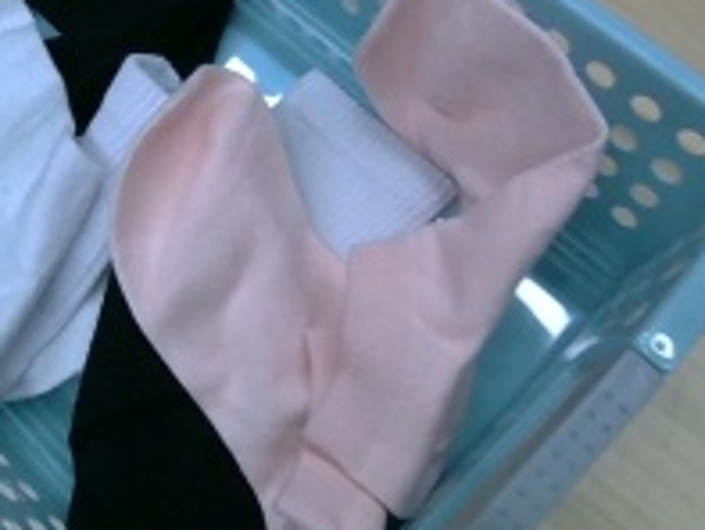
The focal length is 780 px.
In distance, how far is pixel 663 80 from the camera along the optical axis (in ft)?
0.684

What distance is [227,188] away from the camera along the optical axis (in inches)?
9.30

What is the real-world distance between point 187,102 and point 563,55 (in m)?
0.108

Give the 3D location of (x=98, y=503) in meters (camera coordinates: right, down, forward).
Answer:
(-0.076, 0.071, 0.221)

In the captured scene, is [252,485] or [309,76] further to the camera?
[309,76]

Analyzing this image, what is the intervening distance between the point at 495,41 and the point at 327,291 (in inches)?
3.56

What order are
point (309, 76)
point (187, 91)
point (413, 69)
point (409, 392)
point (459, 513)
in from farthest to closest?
point (309, 76)
point (413, 69)
point (187, 91)
point (409, 392)
point (459, 513)

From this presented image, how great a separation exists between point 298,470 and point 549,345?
0.100 metres

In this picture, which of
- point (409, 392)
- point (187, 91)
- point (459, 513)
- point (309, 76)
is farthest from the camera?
point (309, 76)

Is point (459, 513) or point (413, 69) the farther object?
point (413, 69)

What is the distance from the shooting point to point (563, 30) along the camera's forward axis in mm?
220

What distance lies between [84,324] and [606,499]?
0.178 metres

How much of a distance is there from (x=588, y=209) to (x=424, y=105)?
0.064m

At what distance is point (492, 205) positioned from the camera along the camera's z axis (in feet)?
0.720

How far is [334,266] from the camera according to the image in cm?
26.5

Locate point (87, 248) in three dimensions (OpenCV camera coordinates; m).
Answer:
(-0.086, -0.005, 0.245)

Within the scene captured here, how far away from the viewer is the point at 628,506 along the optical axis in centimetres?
25.2

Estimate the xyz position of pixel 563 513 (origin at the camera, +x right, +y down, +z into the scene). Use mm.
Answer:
(66, 79, 251)

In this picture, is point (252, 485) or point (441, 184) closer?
point (252, 485)

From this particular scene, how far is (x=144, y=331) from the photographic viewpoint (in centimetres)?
22.3

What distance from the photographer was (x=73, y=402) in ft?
0.832

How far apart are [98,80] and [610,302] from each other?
187 millimetres

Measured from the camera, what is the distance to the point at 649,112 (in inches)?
8.61
